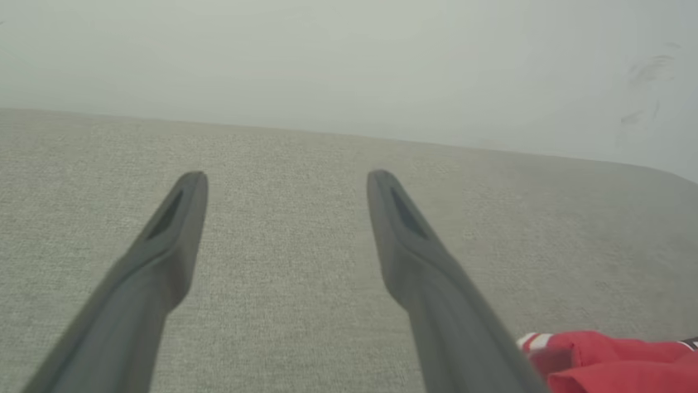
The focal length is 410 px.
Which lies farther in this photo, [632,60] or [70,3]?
[632,60]

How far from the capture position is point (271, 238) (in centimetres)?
29.5

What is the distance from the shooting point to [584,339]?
250mm

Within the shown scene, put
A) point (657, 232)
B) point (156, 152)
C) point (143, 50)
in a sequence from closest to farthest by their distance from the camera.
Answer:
point (156, 152), point (657, 232), point (143, 50)

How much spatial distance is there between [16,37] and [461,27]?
640mm

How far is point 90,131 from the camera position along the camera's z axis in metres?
0.37

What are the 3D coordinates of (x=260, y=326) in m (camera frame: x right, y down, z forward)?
(-0.051, 0.074, 0.237)

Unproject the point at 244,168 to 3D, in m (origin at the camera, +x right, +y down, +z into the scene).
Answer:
(-0.096, -0.025, 0.364)

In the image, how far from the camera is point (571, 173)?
1.725 ft

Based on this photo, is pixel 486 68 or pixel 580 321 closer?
pixel 580 321

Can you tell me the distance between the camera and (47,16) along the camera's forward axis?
1.534 feet

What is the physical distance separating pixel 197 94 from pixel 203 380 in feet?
1.55

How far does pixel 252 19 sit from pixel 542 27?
457 mm

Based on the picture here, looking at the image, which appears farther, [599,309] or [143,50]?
[143,50]

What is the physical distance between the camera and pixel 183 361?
208 millimetres

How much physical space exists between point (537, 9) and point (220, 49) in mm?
490

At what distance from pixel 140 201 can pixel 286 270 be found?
125 mm

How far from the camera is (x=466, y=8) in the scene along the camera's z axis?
60.2cm

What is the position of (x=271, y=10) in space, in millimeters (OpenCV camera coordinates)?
(-106, -260, 535)

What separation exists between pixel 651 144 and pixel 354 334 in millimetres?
877

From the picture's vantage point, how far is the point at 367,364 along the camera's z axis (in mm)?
237

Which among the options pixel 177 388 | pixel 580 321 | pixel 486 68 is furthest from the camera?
pixel 486 68

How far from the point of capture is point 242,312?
24.1 centimetres
